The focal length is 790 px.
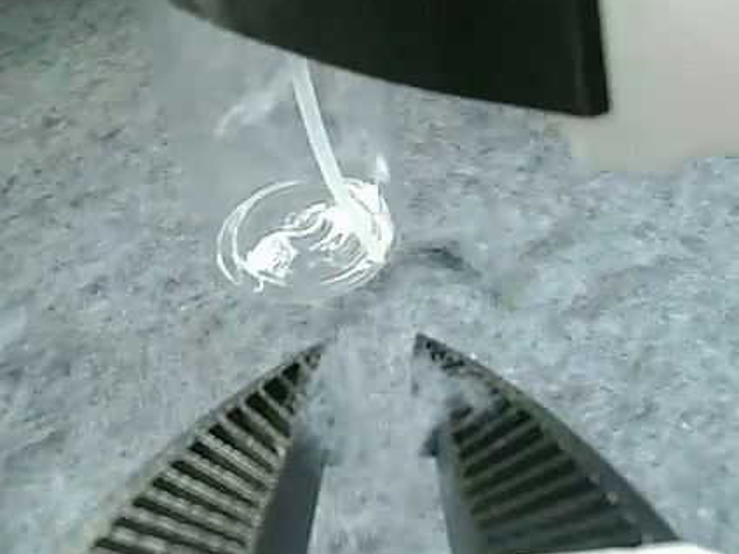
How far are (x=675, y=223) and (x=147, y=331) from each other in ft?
0.554

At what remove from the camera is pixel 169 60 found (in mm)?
324

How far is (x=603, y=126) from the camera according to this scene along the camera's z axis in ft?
0.244

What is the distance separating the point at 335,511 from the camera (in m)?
0.203

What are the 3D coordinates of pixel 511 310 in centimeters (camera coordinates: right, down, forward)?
(4.3, 1.0, 23.5)

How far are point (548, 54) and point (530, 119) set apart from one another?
22.1 centimetres

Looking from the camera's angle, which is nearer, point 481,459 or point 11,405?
point 481,459

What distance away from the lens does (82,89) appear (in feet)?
1.043

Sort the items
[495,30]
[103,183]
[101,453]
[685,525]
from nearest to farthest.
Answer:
[495,30]
[685,525]
[101,453]
[103,183]

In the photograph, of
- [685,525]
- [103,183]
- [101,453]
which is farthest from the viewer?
[103,183]

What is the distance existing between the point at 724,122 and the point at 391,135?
0.221m

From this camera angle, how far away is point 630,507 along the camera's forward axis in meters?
0.087

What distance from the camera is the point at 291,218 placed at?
26.5cm

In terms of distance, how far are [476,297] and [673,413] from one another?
64mm

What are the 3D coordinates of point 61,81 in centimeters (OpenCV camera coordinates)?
(-12.7, -8.1, 32.3)

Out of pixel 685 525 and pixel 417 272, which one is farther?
pixel 417 272

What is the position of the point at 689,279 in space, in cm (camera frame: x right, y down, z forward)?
(9.6, 0.1, 23.7)

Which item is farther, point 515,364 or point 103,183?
point 103,183

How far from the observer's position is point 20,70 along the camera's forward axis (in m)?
0.330

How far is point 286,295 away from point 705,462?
12.6 centimetres

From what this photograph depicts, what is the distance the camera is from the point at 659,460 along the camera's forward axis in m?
0.204

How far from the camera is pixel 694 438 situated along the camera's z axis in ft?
0.679

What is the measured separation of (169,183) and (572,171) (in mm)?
141
